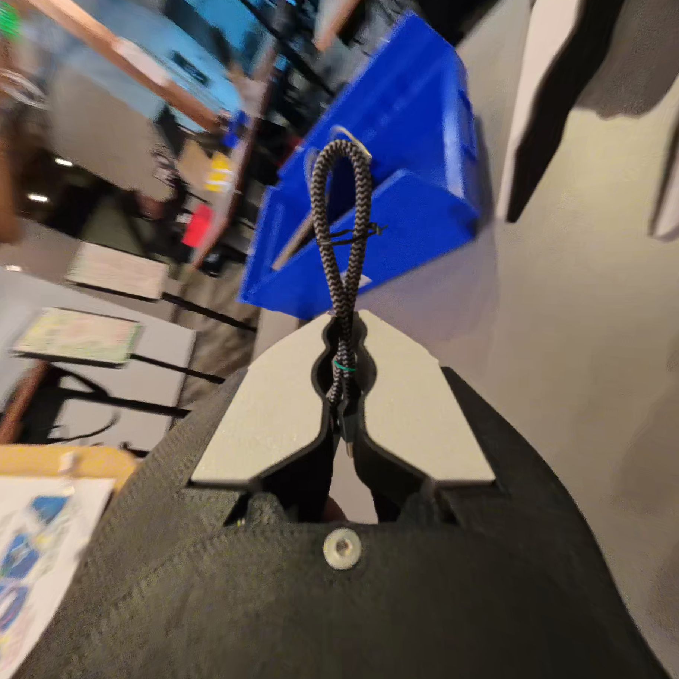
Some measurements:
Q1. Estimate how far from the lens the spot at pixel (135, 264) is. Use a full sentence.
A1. In this image, the depth of the spot at pixel (135, 264) is roughly 56.2in.

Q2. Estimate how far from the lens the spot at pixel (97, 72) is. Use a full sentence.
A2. In this image, the depth of the spot at pixel (97, 72) is roughly 198.2in.

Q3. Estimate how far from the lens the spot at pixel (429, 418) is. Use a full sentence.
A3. In this image, the depth of the spot at pixel (429, 418) is roughly 3.0in.

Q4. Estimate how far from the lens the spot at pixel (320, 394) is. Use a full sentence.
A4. In this image, the depth of the spot at pixel (320, 394) is roughly 3.3in.

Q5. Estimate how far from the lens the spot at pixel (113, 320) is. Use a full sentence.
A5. In this image, the depth of the spot at pixel (113, 320) is roughly 49.9in.

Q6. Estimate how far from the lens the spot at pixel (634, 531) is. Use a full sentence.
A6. In this image, the depth of the spot at pixel (634, 531) is roughly 5.4in.

